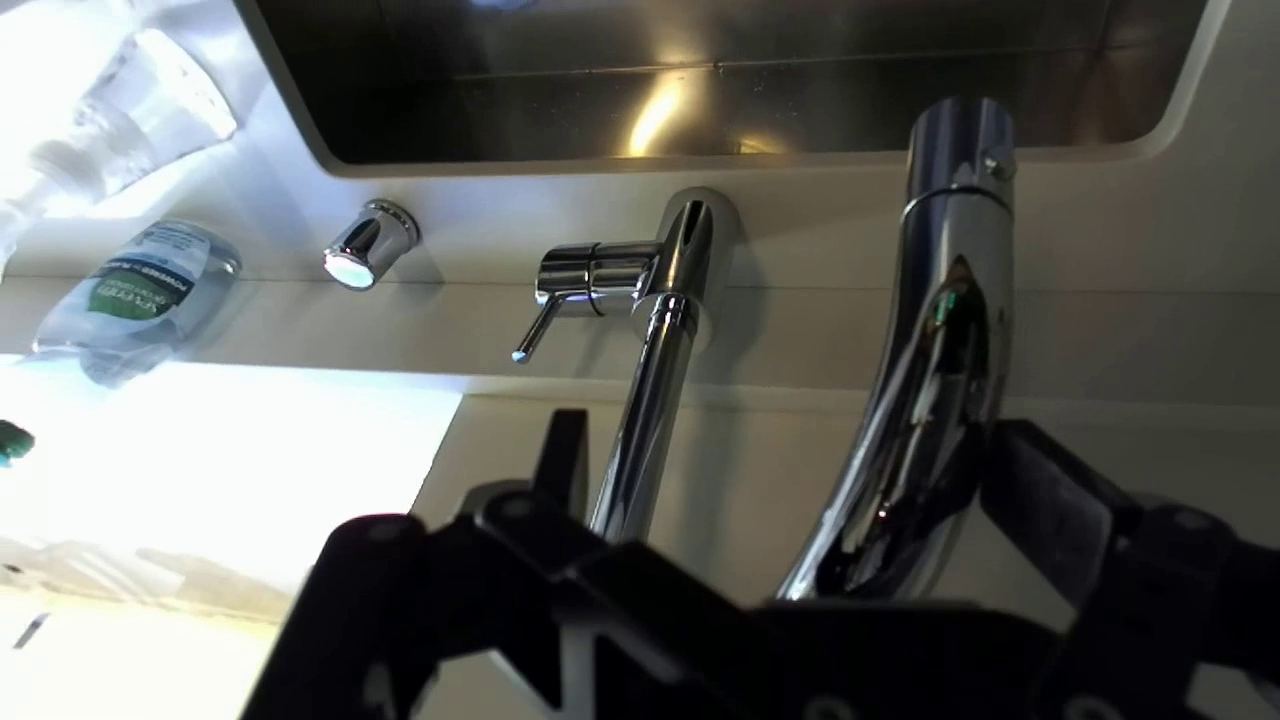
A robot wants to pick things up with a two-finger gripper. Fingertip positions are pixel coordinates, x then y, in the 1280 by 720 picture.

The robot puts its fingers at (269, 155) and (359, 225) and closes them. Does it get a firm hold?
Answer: No

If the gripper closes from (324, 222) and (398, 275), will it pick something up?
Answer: Yes

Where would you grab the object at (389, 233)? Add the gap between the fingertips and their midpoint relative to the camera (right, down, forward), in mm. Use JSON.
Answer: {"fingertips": [[331, 218], [406, 269]], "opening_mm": 64, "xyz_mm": [-207, -89, 550]}

